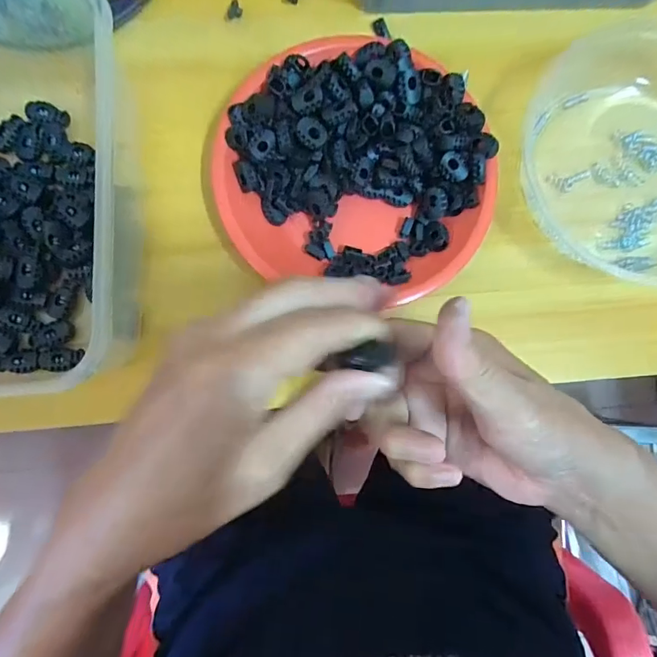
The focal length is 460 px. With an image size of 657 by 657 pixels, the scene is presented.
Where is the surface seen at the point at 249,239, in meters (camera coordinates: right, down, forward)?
(-0.054, -0.061, 0.315)

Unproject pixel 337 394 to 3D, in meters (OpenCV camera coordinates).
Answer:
(0.004, 0.027, 0.187)

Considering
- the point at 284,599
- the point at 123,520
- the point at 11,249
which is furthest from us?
the point at 284,599

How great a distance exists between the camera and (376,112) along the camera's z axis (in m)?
0.314

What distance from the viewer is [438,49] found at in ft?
1.165

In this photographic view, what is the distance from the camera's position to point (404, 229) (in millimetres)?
339

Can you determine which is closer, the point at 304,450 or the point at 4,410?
the point at 304,450

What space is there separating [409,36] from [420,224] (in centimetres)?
15.3

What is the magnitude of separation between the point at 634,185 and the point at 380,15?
0.779 feet

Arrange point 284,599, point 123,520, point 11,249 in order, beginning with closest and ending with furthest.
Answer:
point 123,520 < point 11,249 < point 284,599

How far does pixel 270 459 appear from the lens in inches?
6.96

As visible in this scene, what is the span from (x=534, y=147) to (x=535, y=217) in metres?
0.056

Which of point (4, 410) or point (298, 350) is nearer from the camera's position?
point (298, 350)

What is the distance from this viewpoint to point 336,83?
1.030 feet

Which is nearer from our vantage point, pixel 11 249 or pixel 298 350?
pixel 298 350

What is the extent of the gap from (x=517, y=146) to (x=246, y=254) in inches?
8.81

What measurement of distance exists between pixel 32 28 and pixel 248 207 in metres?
0.198

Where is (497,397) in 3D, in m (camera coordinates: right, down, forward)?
(0.070, 0.028, 0.189)

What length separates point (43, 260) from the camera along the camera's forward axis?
1.026 feet

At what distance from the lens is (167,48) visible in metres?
0.347

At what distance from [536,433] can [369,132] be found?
0.750 ft

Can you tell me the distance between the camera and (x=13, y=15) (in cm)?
31.2

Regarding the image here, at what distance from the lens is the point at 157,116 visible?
343mm
